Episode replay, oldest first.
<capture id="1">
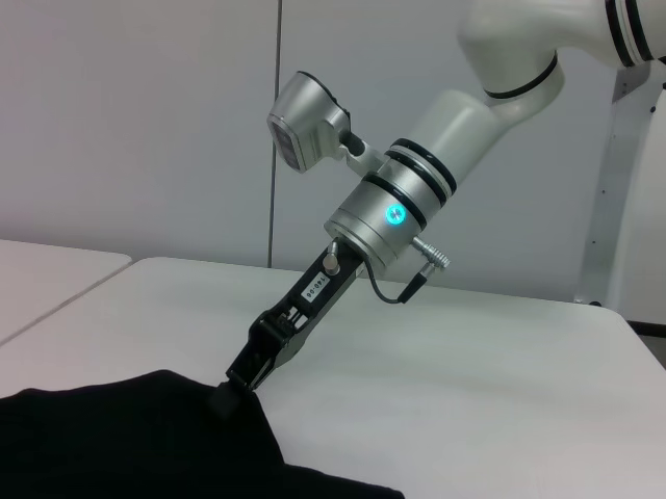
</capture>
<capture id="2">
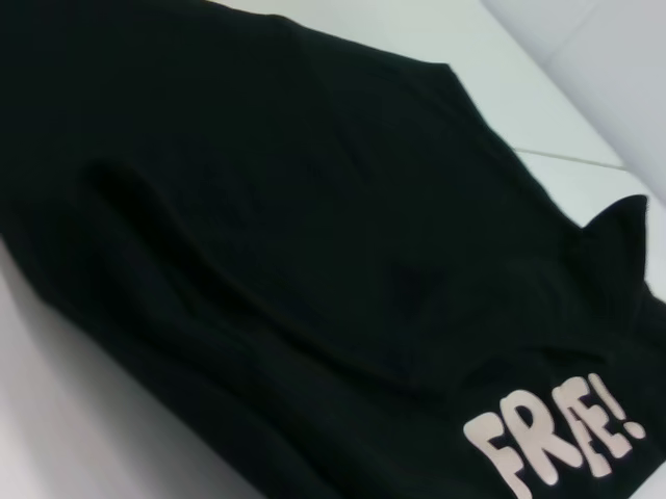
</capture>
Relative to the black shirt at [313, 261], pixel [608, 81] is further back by twenty-two inches.
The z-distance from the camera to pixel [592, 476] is fourteen inches.
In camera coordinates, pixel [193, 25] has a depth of seventeen inches.
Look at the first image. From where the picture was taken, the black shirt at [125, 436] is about sixteen inches away.
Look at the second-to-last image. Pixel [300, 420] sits eighteen inches from the camera.
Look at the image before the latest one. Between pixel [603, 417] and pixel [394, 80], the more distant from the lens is pixel [394, 80].
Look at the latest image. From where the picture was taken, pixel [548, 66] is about thirty-eight inches away.
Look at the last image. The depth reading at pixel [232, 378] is ten inches.
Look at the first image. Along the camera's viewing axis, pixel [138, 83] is thirty inches out.
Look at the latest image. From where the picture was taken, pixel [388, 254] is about fifteen inches away.
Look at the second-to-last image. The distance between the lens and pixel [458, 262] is thirty inches.
